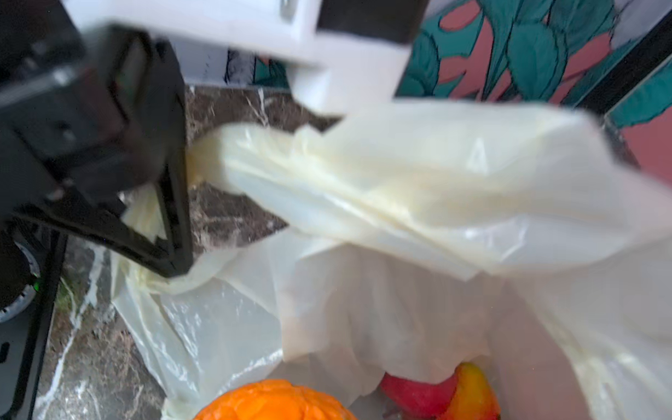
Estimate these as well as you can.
| real distance the point at [660, 363] to the point at [293, 404] | 11 cm |
| front-most of the point at [660, 363], the point at [461, 121] | The point at [461, 121] |
| farther-by the point at [372, 89] vs the point at [38, 72] | 4 cm |
| far object the point at [239, 297] vs the point at [420, 157] | The point at [239, 297] |
